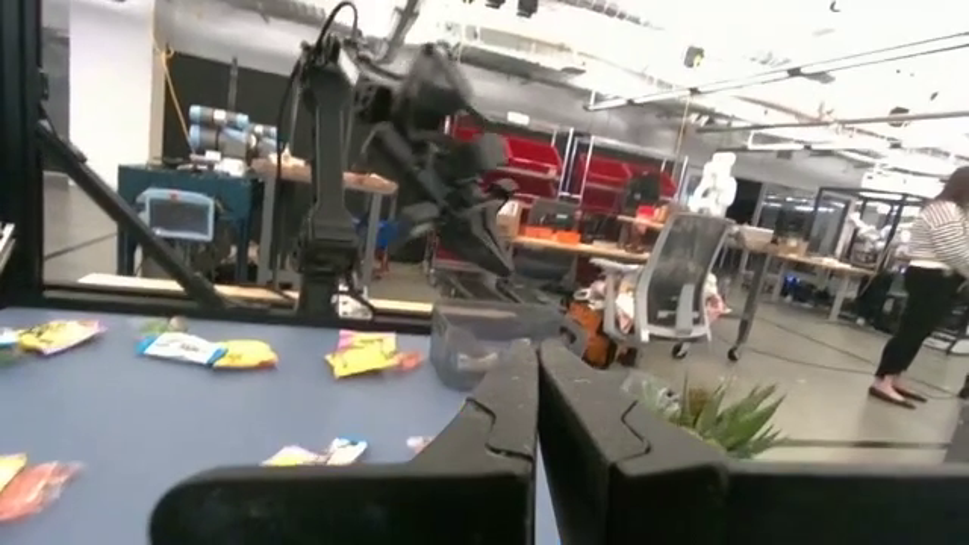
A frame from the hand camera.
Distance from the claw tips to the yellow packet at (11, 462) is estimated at forty-three centimetres.
